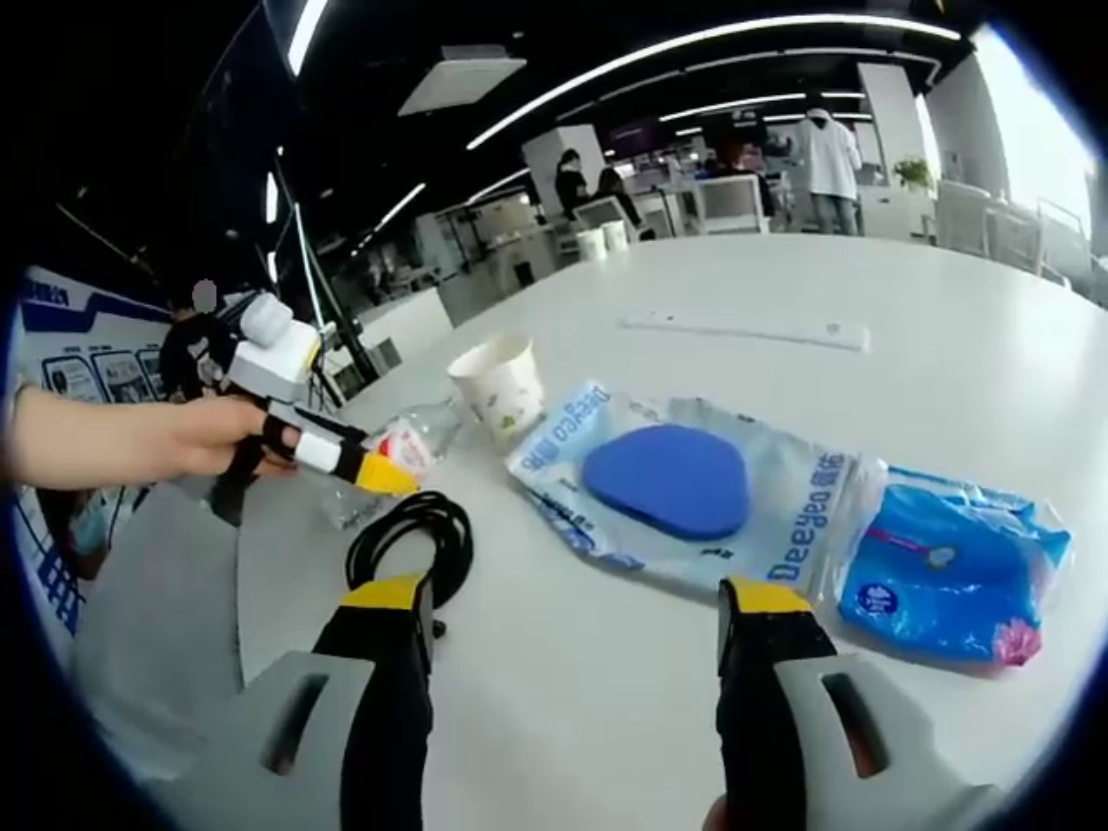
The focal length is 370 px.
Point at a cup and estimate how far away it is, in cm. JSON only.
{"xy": [494, 376], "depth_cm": 24.5}
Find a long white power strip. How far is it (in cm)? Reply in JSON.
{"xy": [840, 336], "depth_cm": 28.1}
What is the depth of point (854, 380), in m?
0.229
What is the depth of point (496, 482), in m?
0.273
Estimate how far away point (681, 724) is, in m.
0.104
